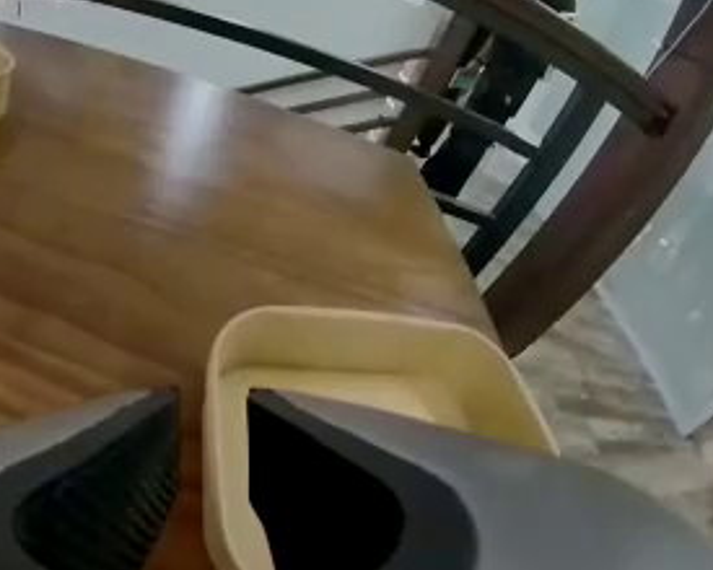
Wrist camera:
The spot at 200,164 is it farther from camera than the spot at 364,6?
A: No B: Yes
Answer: A: No
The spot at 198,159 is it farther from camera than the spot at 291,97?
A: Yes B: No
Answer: B: No
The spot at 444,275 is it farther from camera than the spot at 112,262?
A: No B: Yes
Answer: B: Yes
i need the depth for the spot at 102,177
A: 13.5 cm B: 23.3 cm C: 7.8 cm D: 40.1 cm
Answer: B: 23.3 cm
